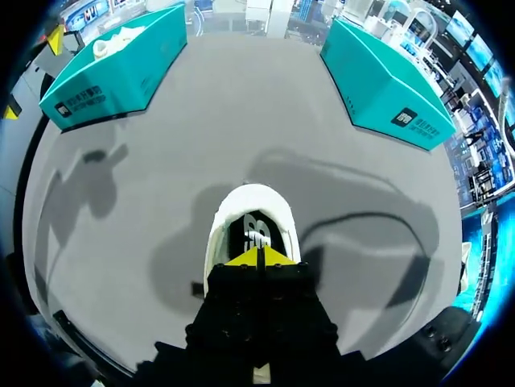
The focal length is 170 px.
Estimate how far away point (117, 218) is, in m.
0.186
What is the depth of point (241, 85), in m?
0.289
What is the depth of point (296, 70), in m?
0.331
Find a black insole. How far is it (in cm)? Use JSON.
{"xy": [254, 229], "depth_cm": 12.6}
